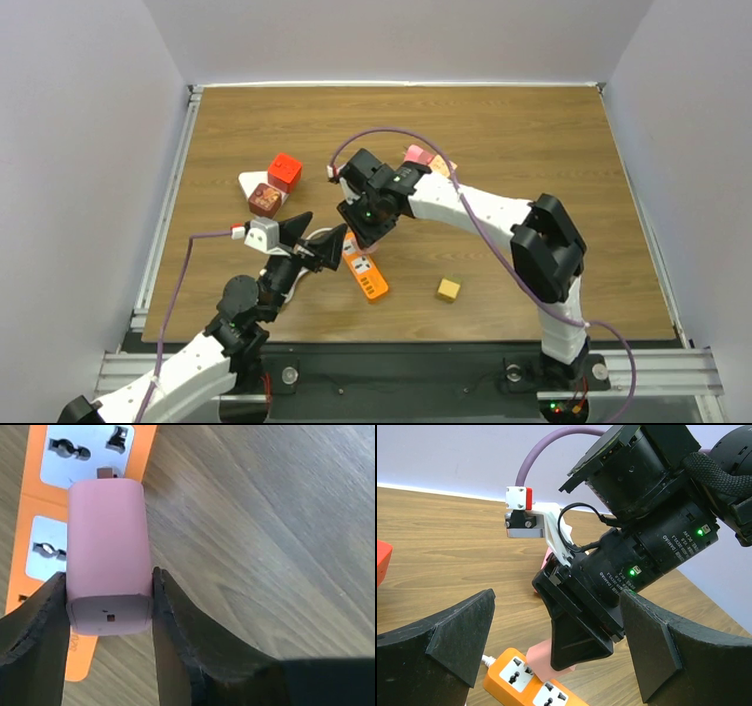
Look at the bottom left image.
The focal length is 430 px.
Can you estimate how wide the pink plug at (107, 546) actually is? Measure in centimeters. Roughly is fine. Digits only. 3
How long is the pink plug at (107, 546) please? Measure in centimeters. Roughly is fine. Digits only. 5
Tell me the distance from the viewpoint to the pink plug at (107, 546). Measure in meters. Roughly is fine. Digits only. 0.13
